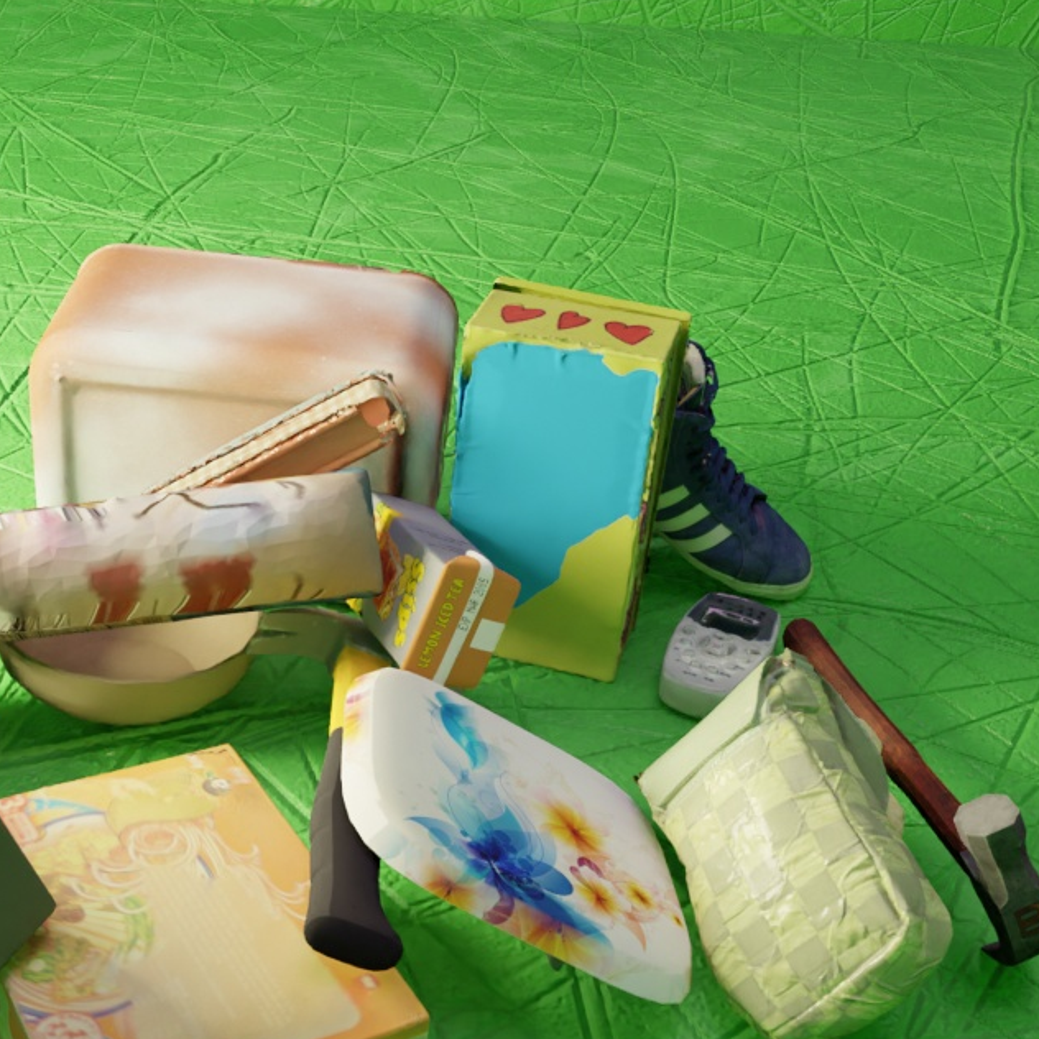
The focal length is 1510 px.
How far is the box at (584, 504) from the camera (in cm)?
90.0
